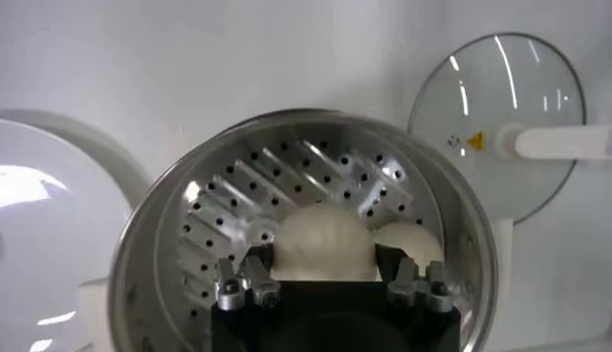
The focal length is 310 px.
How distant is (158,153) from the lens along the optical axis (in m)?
0.407

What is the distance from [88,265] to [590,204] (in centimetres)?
77.0

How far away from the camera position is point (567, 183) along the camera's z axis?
19.68 inches

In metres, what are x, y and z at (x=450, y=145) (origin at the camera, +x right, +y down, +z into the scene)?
(0.209, -0.047, 0.461)

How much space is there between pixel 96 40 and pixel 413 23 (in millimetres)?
403

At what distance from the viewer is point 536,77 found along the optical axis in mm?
461

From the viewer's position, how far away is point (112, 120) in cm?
39.1

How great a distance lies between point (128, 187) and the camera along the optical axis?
40.8cm

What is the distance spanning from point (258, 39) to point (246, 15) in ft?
0.104

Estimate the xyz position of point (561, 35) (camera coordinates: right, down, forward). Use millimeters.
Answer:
(370, -207, 456)

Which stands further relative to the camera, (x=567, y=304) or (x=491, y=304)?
(x=567, y=304)

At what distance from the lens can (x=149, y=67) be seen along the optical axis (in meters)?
0.386

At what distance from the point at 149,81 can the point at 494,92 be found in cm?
47.7

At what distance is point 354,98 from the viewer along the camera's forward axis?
1.412ft

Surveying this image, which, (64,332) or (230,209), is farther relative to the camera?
(64,332)

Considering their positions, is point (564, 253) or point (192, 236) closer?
point (192, 236)

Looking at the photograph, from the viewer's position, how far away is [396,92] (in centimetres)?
43.7

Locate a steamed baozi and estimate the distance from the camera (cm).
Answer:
[324, 239], 21.8 cm
